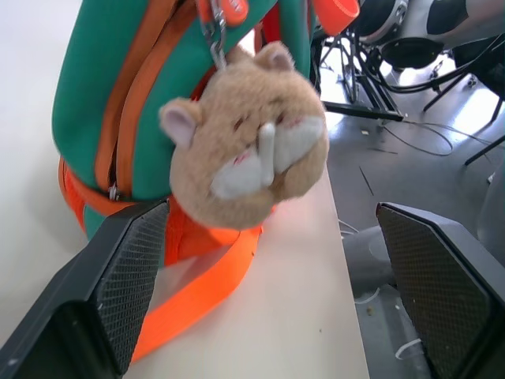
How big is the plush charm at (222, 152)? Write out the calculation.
Physical size ≈ 7.0 cm
Endpoints: (171, 188), (313, 91)
Apparent size = √((313 − 171)² + (188 − 91)²) = 172 px
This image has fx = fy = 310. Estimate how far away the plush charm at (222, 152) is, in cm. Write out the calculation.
Distance = focal length × physical size ÷ apparent size = 310 × 7.0 ÷ 172 = 12.6 cm
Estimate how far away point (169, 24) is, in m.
0.118
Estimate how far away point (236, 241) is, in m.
0.236
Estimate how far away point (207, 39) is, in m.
0.118
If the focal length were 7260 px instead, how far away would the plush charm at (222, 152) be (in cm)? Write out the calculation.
Distance = focal length × physical size ÷ apparent size = 7260 × 7.0 ÷ 172 = 295.5 cm
